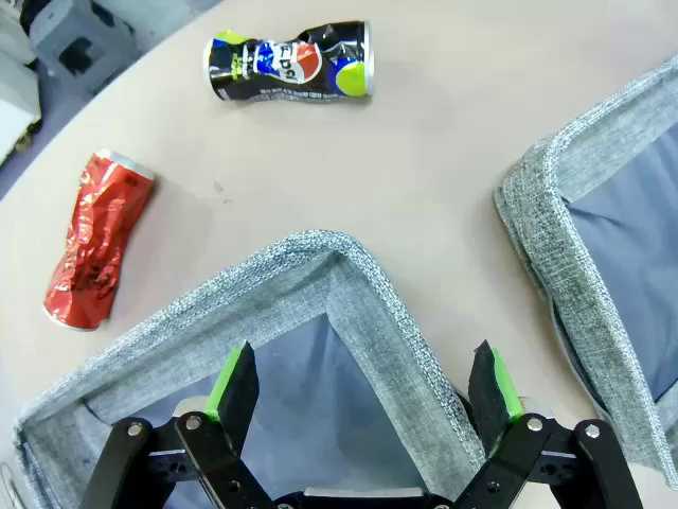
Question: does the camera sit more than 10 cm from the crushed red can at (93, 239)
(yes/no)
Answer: yes

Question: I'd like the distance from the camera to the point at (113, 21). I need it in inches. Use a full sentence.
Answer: The camera sees the point at (113, 21) at a depth of 48.1 in.

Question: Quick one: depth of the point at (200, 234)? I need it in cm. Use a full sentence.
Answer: Relative to the camera, the point at (200, 234) sits at a depth of 26.0 cm.

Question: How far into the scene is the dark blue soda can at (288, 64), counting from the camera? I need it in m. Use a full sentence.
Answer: In camera coordinates, the dark blue soda can at (288, 64) has a depth of 0.217 m.

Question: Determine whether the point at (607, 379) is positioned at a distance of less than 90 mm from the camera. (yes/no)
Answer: no

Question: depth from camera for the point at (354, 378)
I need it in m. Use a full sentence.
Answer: The distance from the camera to the point at (354, 378) is 0.229 m.

